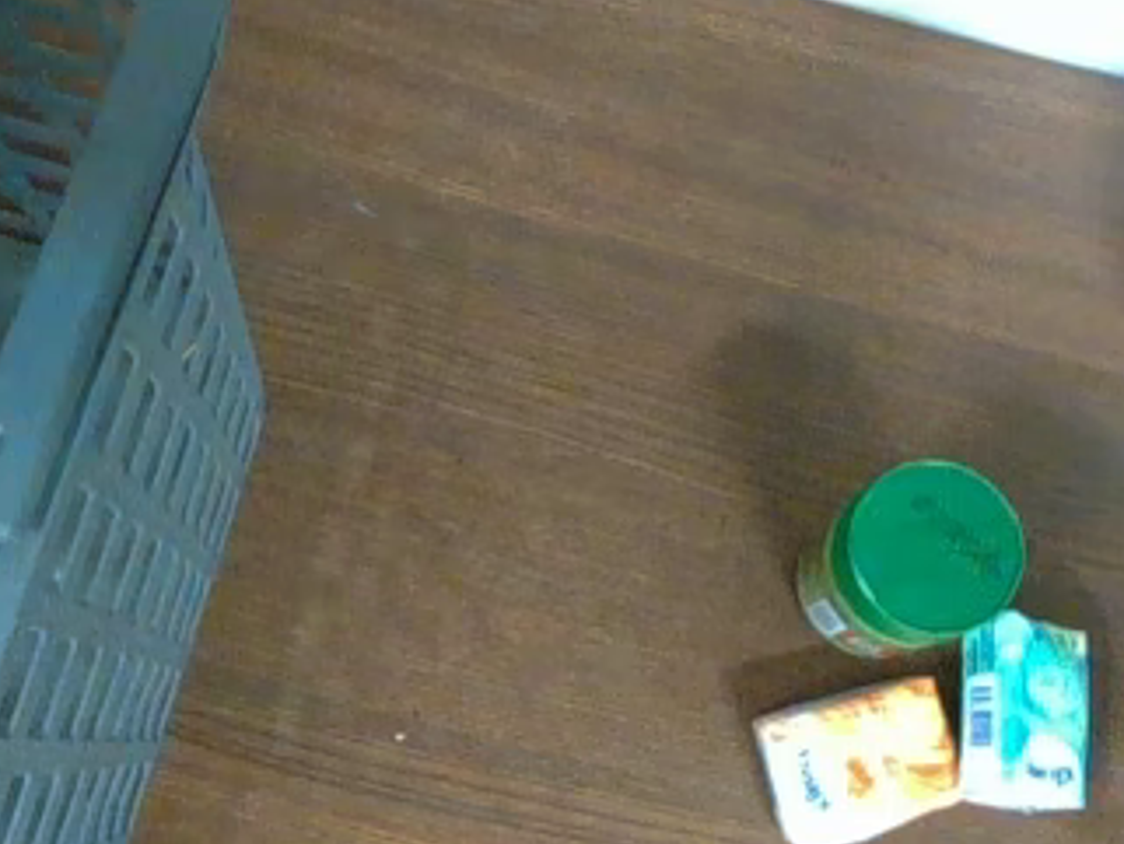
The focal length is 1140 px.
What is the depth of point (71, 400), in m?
0.23
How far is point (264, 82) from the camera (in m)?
0.53
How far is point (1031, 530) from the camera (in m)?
0.51
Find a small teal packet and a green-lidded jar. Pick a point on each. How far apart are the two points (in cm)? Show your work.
Small teal packet: at (1020, 656), depth: about 45.8 cm
Green-lidded jar: at (912, 569), depth: about 42.0 cm
Gap in the image plane: about 6.5 cm
Depth gap = 45.8 - 42.0 = 3.8 cm
Straight-line distance = sqrt(gap in the image plane^2 + depth gap^2) = sqrt(6.5^2 + 3.8^2) = 7.5 cm
